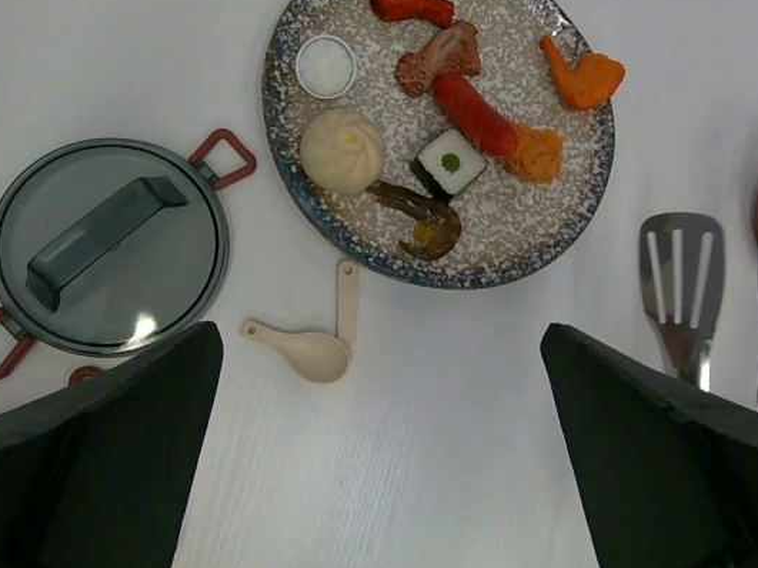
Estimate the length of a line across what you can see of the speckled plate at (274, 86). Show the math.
Real span ~ 27.5 cm
Edge pixels: (264, 114), (613, 114)
Span in the image = 613 - 264 = 349 px
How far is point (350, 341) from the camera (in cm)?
39.3
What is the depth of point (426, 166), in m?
0.397
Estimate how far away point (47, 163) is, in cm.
35.6
